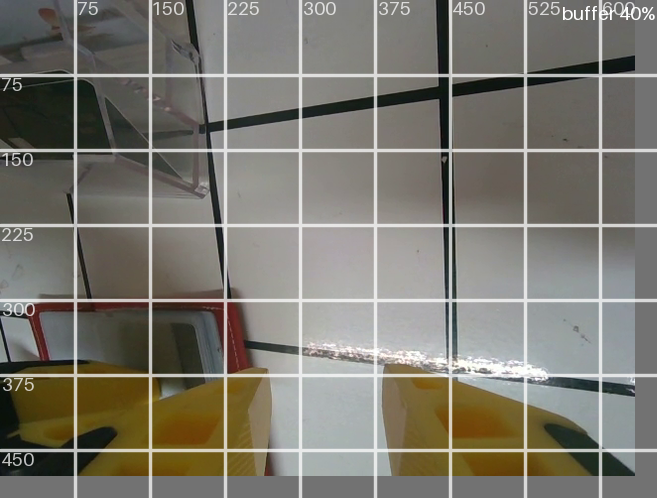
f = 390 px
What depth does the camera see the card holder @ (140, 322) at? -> about 199 mm
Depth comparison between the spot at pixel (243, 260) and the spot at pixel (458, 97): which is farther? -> the spot at pixel (243, 260)
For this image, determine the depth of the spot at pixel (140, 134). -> about 143 mm
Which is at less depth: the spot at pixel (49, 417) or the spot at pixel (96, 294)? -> the spot at pixel (49, 417)
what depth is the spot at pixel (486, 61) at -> about 123 mm
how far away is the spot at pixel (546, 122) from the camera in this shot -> about 120 mm
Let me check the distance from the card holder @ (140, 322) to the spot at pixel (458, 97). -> about 178 mm
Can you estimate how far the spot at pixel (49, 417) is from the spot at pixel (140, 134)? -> about 128 mm
